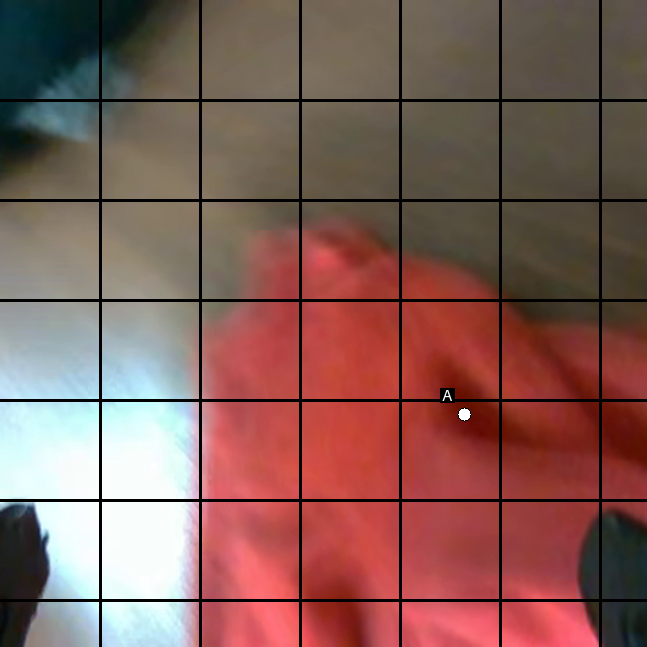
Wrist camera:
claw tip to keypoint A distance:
3 inches.
